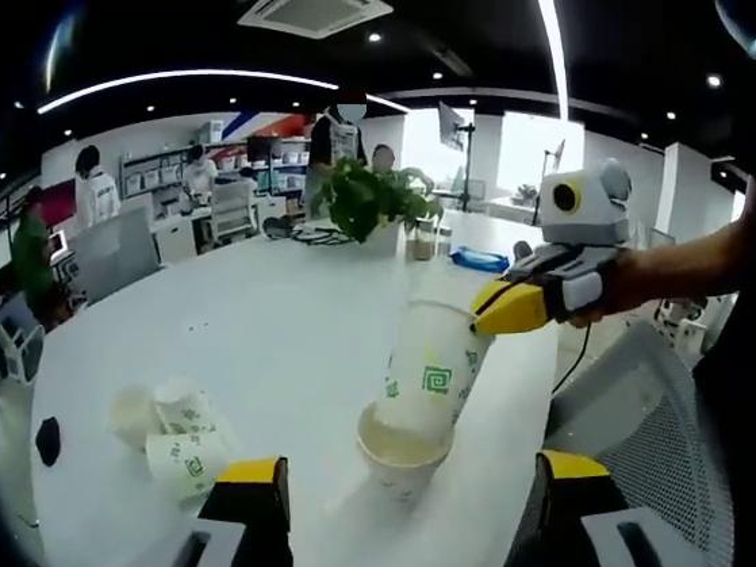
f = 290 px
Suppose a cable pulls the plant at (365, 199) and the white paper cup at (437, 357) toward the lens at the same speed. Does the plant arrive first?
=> No
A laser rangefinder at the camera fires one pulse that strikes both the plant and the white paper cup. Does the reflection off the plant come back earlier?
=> No
